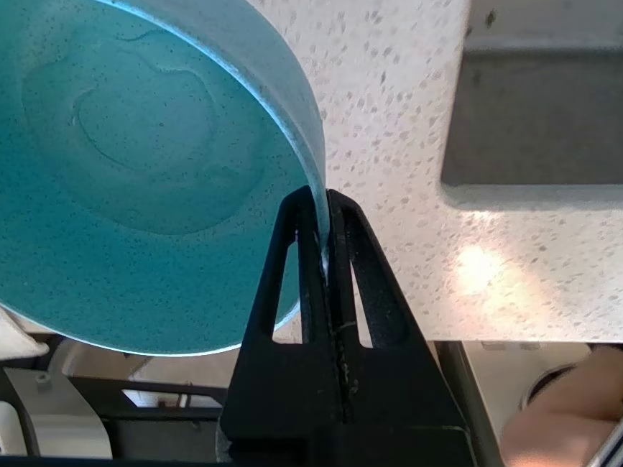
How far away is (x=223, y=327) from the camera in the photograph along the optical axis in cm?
15.2

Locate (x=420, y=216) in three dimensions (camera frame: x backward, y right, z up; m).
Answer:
(-0.240, 0.055, 0.009)

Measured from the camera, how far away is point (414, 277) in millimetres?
261

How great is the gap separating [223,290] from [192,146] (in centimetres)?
5.2

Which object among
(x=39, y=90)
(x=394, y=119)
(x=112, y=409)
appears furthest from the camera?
(x=112, y=409)

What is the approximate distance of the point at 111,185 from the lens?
0.542 feet

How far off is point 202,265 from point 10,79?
0.085 metres

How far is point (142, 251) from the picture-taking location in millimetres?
170

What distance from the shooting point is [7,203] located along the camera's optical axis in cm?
14.4

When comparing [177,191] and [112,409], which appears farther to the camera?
[112,409]

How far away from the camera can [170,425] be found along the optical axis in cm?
32.0

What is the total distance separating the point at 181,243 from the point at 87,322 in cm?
4.3

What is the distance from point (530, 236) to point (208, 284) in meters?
0.171

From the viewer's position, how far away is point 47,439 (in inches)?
12.82

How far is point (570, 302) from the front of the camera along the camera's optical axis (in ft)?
0.890

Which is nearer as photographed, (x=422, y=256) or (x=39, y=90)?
(x=39, y=90)

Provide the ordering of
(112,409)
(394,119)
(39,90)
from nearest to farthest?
(39,90) → (394,119) → (112,409)

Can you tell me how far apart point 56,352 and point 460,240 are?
314 mm

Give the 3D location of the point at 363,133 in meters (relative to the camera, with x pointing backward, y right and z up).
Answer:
(-0.218, 0.024, 0.047)

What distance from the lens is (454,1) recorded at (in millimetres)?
189

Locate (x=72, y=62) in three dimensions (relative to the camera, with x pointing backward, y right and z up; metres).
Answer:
(-0.137, -0.074, 0.053)

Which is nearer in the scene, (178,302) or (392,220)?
(178,302)
